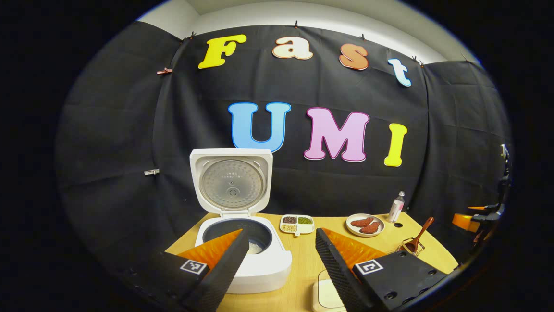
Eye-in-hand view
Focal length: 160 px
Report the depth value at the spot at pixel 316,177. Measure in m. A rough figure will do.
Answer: 0.79 m
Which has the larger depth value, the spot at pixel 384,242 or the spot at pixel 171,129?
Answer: the spot at pixel 171,129
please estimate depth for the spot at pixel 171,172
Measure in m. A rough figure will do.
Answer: 0.79 m
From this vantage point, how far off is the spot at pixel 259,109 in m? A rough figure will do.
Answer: 0.76 m
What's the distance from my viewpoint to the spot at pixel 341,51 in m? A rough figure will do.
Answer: 0.69 m
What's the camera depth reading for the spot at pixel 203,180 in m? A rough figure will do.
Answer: 0.42 m
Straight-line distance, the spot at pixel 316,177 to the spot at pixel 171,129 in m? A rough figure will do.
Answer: 0.92 m
